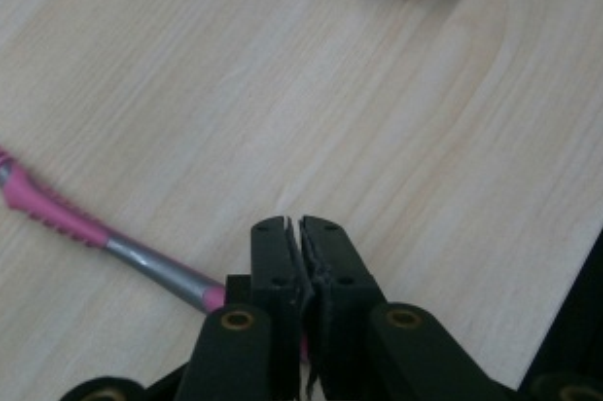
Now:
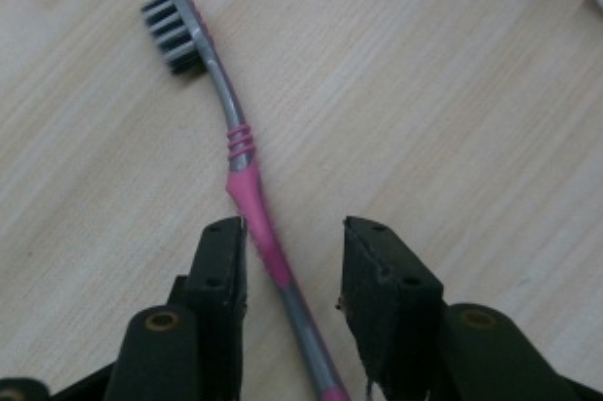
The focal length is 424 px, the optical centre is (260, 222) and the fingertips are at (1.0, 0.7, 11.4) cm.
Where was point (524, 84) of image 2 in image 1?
[322, 56]
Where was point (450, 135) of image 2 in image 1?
[253, 110]
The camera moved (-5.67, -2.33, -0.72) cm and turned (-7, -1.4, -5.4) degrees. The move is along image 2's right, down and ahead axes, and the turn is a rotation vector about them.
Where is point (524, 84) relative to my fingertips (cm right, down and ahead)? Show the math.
Match in image 1: (322, 56)
Lens distortion: small
Without the rotation = (322, 56) rotated by (7, 1.4, 5.4) degrees = (355, 0)
Parallax in x = 355 - 524 = -169 px
Pixels from centre = 355 - 260 = 95 px
Depth = (focal length × move right - pixels from centre × move ahead) / parallax = (424 × (-5.67) - 95 × (-0.72)) / (-169) = (-2404.08 - (-68.4)) / (-169) = -2335.68 / (-169) = 13.8 cm
Right of the camera = (x - centre x) × depth / focal length = (524 - 260) × 13.8 / 424 = 8.6 cm
Down from the camera = (y - centre y) × depth / focal length = (84 - 222) × 13.8 / 424 = -4.5 cm
From the fingertips = (right, down, depth) - fingertips = (8.6, -4.5, 13.8) - (1.0, 0.7, 11.4) = (7.6, -5.2, 2.4) cm
Between the fingers? no
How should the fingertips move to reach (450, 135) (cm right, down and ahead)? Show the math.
Match in image 1: (253, 110)
Lens distortion: small
Without the rotation = (253, 110) rotated by (7, 1.4, 5.4) degrees = (277, 53)
Parallax in x = 277 - 450 = -173 px
Pixels from centre = 277 - 260 = 17 px
Depth = (focal length × move right - pixels from centre × move ahead) / parallax = (424 × (-5.67) - 17 × (-0.72)) / (-173) = (-2404.08 - (-12.24)) / (-173) = -2391.84 / (-173) = 13.8 cm
Right of the camera = (x - centre x) × depth / focal length = (450 - 260) × 13.8 / 424 = 6.2 cm
Down from the camera = (y - centre y) × depth / focal length = (135 - 222) × 13.8 / 424 = -2.8 cm
From the fingertips = (right, down, depth) - fingertips = (6.2, -2.8, 13.8) - (1.0, 0.7, 11.4) = (5.2, -3.5, 2.4) cm
Between the fingers? no
